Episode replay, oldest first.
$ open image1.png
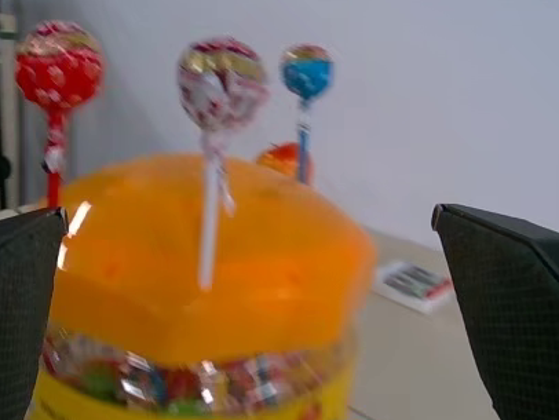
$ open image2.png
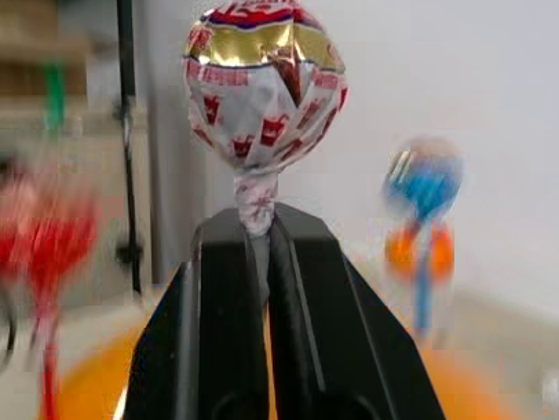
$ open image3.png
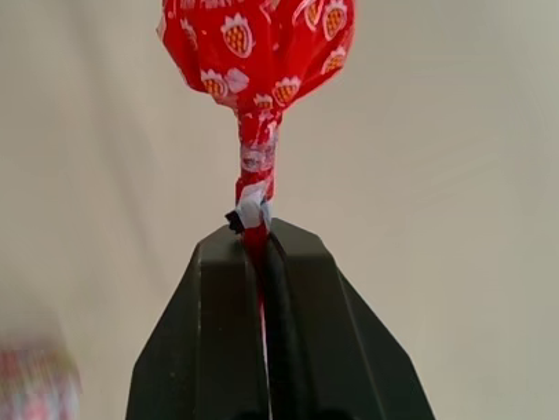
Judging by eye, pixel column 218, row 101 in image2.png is 84 mm from the camera.
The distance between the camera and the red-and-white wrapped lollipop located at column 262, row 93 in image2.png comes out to 82 mm.
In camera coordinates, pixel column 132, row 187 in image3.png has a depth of 158 mm.
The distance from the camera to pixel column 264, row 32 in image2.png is 85 mm.
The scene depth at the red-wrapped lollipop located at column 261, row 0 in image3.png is 83 mm.
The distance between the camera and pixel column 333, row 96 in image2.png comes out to 88 mm.
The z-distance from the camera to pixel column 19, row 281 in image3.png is 160 mm.
